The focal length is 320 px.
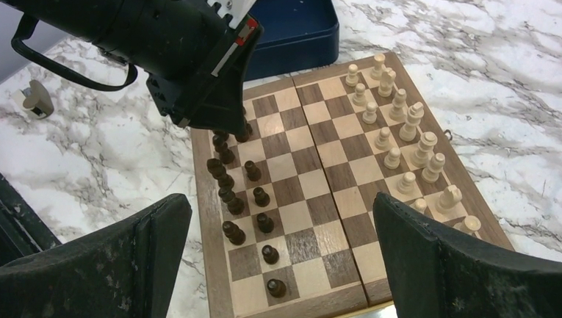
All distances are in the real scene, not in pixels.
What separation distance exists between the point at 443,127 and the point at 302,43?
21.0 cm

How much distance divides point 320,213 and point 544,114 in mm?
305

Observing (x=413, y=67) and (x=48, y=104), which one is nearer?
(x=413, y=67)

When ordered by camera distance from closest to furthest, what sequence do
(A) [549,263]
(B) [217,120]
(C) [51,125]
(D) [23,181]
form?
(A) [549,263], (B) [217,120], (D) [23,181], (C) [51,125]

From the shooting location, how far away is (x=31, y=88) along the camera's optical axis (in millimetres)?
487

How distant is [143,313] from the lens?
10.5cm

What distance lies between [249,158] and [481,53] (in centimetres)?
35.6

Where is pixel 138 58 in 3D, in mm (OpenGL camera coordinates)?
(-91, 65, -207)

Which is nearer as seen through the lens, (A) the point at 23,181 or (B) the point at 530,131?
(B) the point at 530,131

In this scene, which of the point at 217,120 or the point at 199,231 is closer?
the point at 217,120

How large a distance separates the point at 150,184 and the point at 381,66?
0.323 meters

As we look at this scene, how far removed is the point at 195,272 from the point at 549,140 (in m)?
0.430

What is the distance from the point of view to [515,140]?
1.193ft

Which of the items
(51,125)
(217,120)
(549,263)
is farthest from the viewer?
(51,125)

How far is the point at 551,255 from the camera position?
29.9cm

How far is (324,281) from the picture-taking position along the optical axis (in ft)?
0.968

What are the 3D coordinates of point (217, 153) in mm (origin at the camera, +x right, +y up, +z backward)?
(-76, 6, -384)

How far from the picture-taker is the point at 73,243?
0.092m

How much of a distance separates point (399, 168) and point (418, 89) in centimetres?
11.5

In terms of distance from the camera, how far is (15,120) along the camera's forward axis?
0.498 m

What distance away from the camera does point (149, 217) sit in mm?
111

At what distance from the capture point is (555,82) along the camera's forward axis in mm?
395

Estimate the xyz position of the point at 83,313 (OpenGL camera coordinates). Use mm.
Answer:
(-47, -36, -76)
